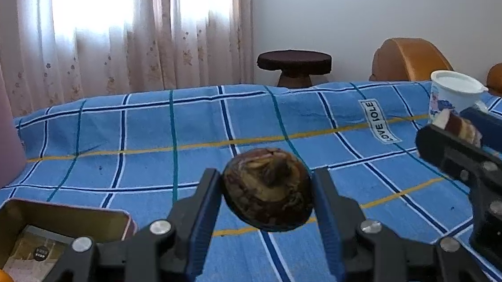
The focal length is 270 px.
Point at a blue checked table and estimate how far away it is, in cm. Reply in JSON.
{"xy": [274, 270], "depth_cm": 18.2}
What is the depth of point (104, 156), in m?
0.325
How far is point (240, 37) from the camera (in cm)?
233.5
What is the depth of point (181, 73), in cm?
163.8
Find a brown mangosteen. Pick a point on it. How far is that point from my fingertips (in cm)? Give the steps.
Where the fingertips would meet: at (265, 177), depth: about 13.1 cm
Brown mangosteen: at (268, 189), depth: about 10.6 cm
Forward = object depth - fingertip depth = 10.6 - 13.1 = -2.5 cm
Right of the fingertips: about 0.1 cm
Down from the fingertips: about -0.2 cm
Total distance = sqrt(forward^2 + right^2 + down^2) = sqrt((-2.5)^2 + 0.1^2 + (-0.2)^2) = 2.5 cm
